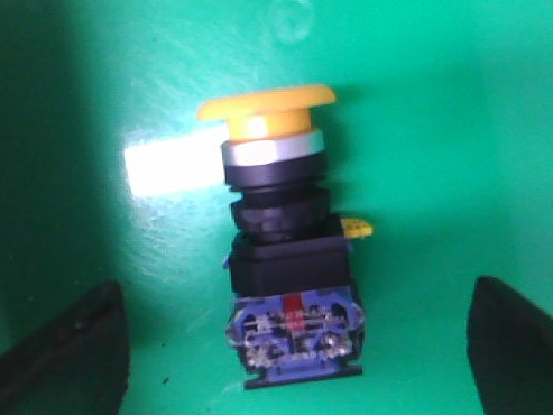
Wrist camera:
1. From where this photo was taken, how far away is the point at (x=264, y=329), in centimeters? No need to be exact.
It's 15 centimeters away.
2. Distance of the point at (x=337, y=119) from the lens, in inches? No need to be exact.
It's 7 inches away.
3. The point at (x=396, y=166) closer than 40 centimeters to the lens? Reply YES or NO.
YES
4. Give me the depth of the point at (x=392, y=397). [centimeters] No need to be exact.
It's roughly 18 centimeters from the lens.
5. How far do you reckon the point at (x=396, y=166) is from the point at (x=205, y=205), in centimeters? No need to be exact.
They're about 6 centimeters apart.
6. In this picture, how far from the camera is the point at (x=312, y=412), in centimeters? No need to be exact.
The camera is 19 centimeters from the point at (x=312, y=412).
